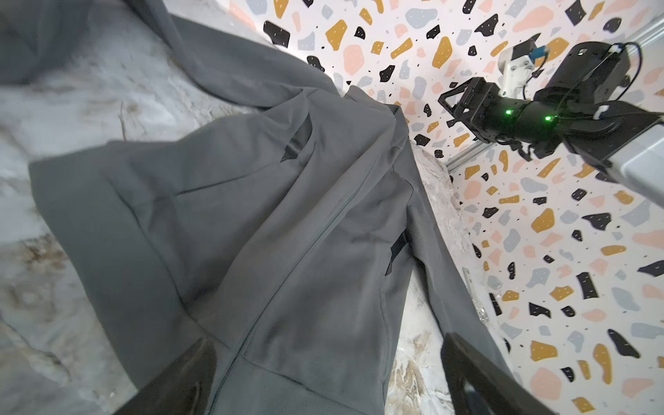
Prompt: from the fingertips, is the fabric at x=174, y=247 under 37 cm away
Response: Yes

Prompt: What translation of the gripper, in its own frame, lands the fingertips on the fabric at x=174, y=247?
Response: Left by 13.3 cm, down by 2.4 cm, forward by 11.3 cm

